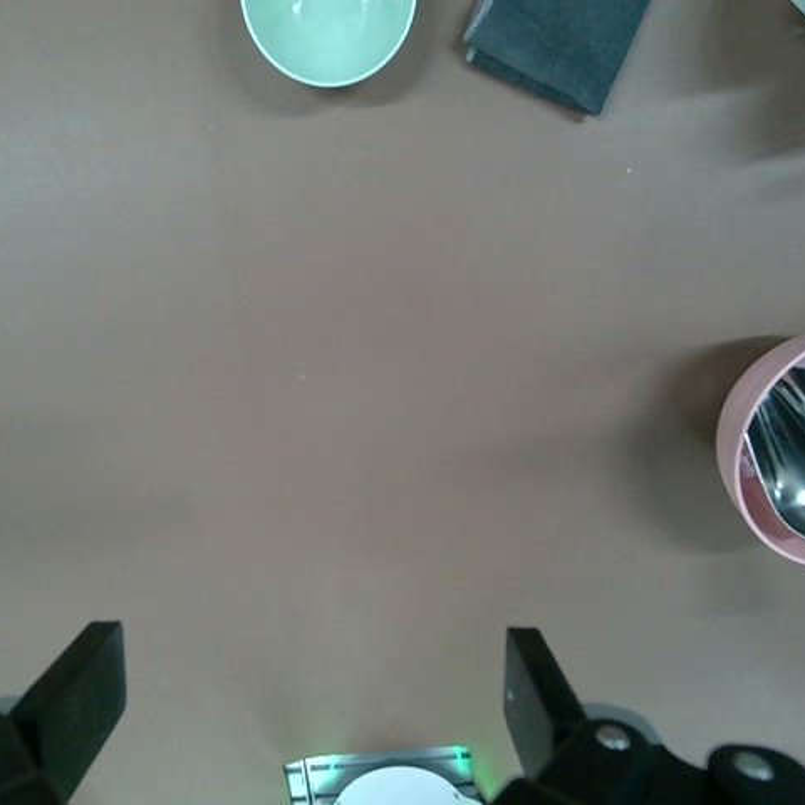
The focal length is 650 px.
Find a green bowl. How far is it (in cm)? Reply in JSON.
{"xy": [327, 42], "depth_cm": 48.2}
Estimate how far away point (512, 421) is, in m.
0.573
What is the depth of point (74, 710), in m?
0.124
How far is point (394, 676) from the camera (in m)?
0.647
